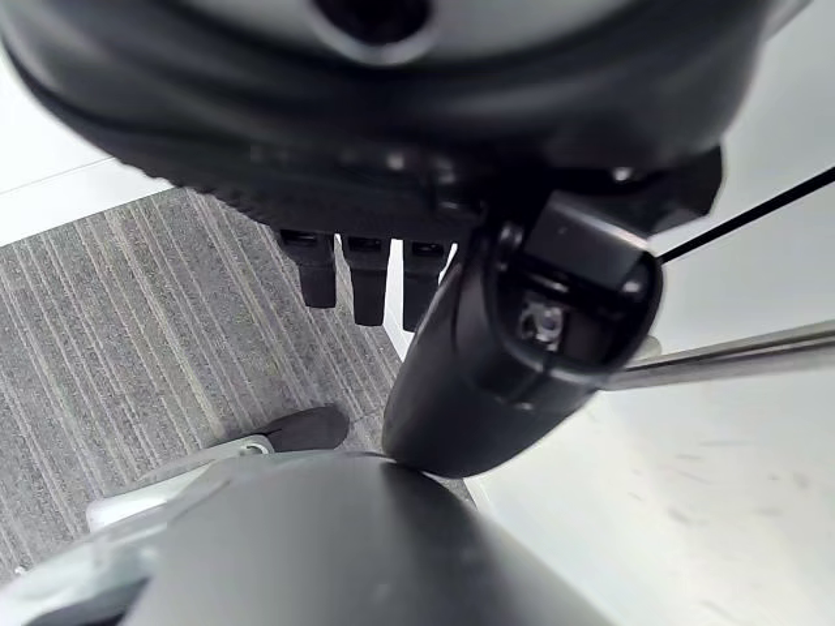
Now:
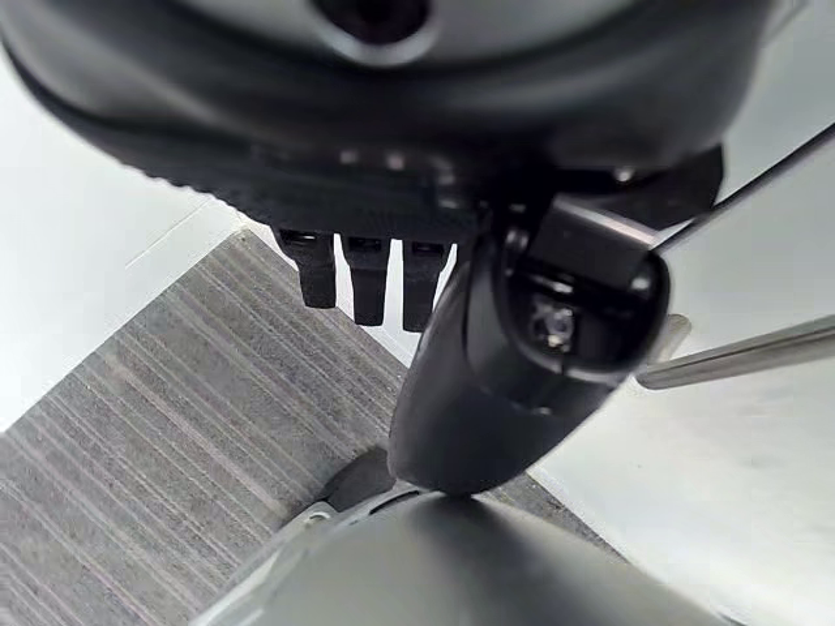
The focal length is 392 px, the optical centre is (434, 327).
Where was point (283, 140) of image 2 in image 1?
on the gripper
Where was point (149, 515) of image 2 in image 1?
[91, 385]
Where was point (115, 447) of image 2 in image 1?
[85, 309]
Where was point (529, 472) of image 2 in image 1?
[466, 486]
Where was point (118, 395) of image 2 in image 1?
[107, 260]
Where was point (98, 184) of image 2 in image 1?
hidden
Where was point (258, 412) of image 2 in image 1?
[235, 330]
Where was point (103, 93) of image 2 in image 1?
on the gripper
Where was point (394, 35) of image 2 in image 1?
on the gripper
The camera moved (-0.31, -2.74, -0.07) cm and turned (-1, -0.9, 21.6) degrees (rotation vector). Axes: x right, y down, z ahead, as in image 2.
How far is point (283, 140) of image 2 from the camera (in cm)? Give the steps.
Match in image 1: it moves with the camera, so can't triangulate
Depth by eye: about 4.9 cm
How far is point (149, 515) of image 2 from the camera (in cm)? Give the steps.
Match in image 1: (91, 385)
Lens distortion: small
Corrected for the turn = (91, 385) rotated by (1, 0.9, -21.6) degrees = (146, 496)
Shift in y = 496 - 515 = -19 px
Pixels from centre = 496 - 327 = 169 px
Depth = (focal length * move down - pixels from centre * move ahead) / shift = (392 * (-2.74) - 169 * (-0.07)) / (-19) = (-1074.08 - (-11.83)) / (-19) = -1062.25 / (-19) = 55.9 cm
